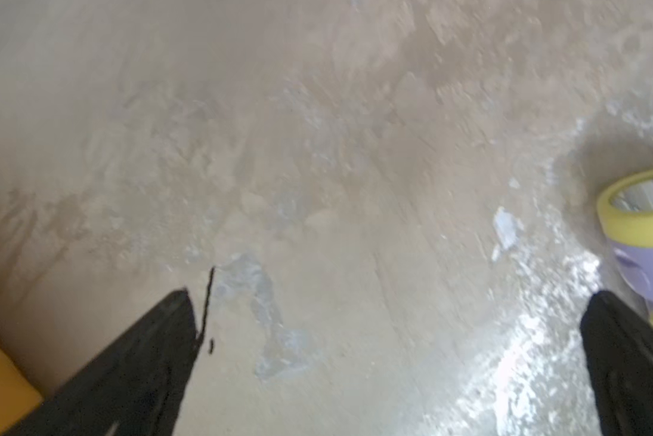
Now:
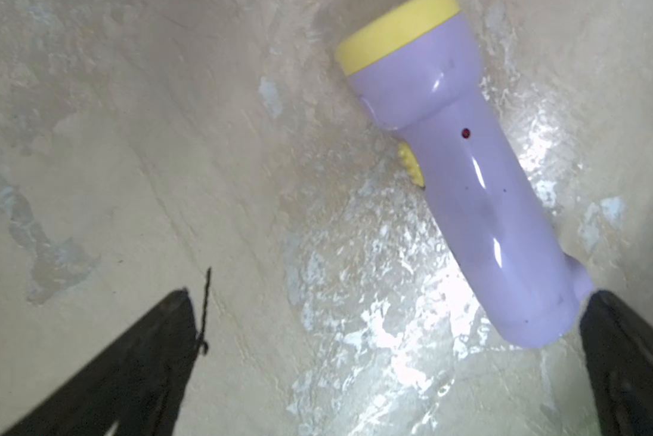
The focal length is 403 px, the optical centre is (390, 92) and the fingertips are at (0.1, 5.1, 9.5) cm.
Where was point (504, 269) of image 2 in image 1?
out of view
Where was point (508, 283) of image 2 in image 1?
out of view
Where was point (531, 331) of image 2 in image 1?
out of view
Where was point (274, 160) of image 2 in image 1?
[499, 287]
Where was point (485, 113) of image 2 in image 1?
out of view
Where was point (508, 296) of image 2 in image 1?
out of view
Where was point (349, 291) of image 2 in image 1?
[557, 435]
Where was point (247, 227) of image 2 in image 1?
[464, 347]
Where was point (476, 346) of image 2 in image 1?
out of view
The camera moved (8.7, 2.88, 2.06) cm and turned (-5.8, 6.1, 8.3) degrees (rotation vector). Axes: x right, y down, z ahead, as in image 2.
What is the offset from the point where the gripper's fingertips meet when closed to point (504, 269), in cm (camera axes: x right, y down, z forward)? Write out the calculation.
In image 1: out of view, so can't triangulate
Depth ≈ 13.5 cm
Right of the camera ≈ 3.8 cm
Down from the camera ≈ 5.6 cm
From the fingertips = (right, down, depth) − fingertips = (3.8, 5.6, 13.5) − (0.1, 5.1, 9.5) = (3.7, 0.5, 4.0) cm
If I closed now, would that point be between the fingertips? no
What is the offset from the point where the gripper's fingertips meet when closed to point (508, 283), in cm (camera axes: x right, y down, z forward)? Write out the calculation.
In image 1: out of view, so can't triangulate
Depth ≈ 13.6 cm
Right of the camera ≈ 4.0 cm
Down from the camera ≈ 6.0 cm
From the fingertips = (right, down, depth) − fingertips = (4.0, 6.0, 13.6) − (0.1, 5.1, 9.5) = (3.9, 0.9, 4.1) cm
If I closed now, would that point be between the fingertips? no
